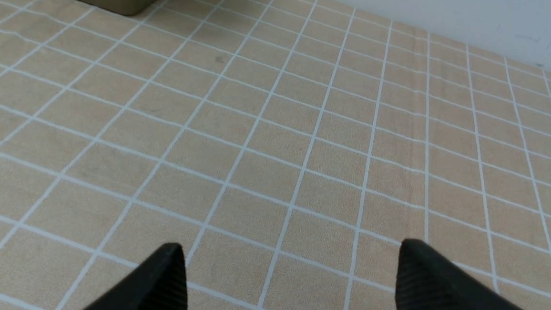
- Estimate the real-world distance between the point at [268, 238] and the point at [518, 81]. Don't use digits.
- Thirty-eight centimetres.
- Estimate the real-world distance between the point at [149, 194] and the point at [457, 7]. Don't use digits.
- Forty-three centimetres.
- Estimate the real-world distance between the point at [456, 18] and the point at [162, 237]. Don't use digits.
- Forty-four centimetres.
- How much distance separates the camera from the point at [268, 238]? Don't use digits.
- Twenty-seven centimetres.
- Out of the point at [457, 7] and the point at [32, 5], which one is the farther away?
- The point at [457, 7].
